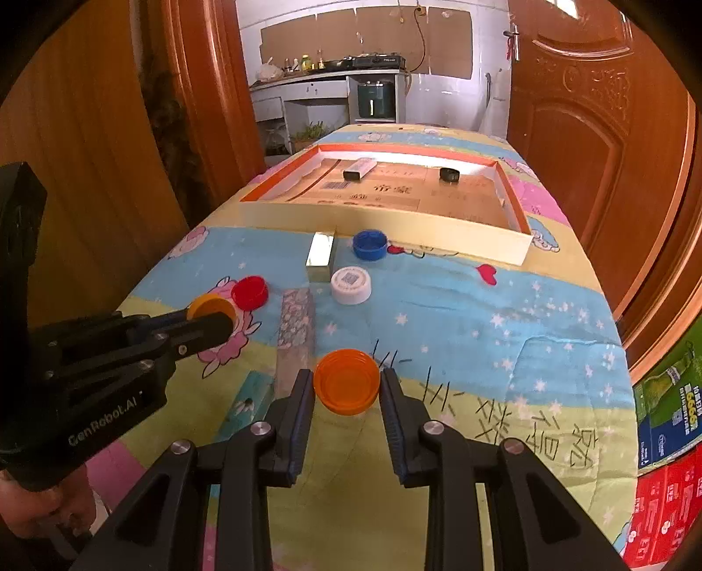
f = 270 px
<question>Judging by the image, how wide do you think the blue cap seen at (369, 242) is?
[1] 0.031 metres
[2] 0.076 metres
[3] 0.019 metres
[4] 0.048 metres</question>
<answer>[1]</answer>
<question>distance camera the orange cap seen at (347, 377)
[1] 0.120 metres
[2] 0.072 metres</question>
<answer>[1]</answer>
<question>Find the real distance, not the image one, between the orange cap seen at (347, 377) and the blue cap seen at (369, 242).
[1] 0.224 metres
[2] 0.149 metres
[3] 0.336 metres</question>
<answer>[2]</answer>
